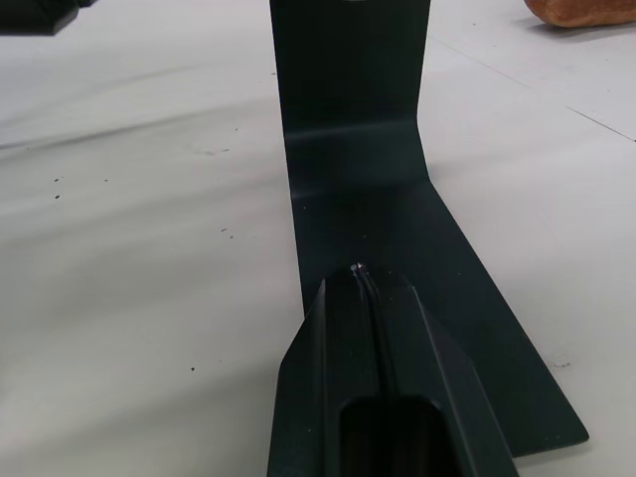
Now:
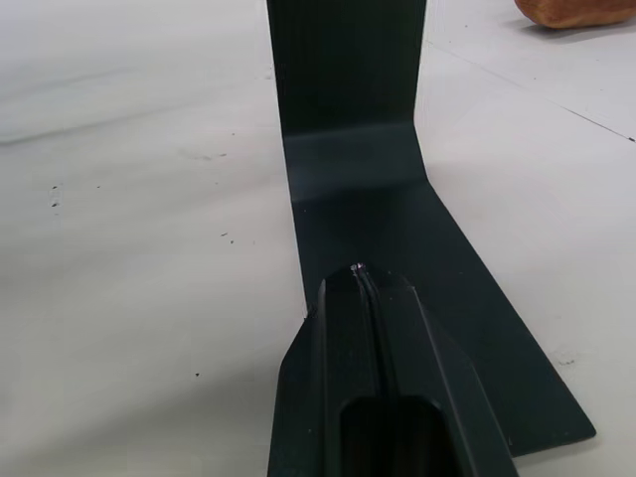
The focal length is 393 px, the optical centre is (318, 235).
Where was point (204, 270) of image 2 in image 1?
[203, 266]
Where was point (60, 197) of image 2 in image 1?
[63, 190]
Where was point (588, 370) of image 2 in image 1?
[584, 373]
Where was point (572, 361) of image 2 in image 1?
[568, 364]
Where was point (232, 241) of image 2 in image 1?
[231, 237]
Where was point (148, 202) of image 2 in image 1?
[150, 196]
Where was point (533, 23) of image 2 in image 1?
[541, 22]
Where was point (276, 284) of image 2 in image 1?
[275, 281]
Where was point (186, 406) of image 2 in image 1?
[182, 400]
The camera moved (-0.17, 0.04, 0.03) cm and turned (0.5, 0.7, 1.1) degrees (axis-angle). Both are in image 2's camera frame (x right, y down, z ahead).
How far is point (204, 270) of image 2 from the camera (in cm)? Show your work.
In image 1: (203, 266)
Lens distortion: small
With the camera's turn undone = (203, 266) rotated by (-0.5, -0.7, -1.1) degrees = (198, 272)
Disparity in x = 198 − 204 = -6 px, too small to triangulate
Depth by eye ≈ 11.9 cm
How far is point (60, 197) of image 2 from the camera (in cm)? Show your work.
In image 1: (63, 190)
Lens distortion: small
With the camera's turn undone = (63, 190) rotated by (-0.5, -0.7, -1.1) degrees = (56, 198)
Disparity in x = 56 − 60 = -4 px, too small to triangulate
Depth by eye ≈ 15.3 cm
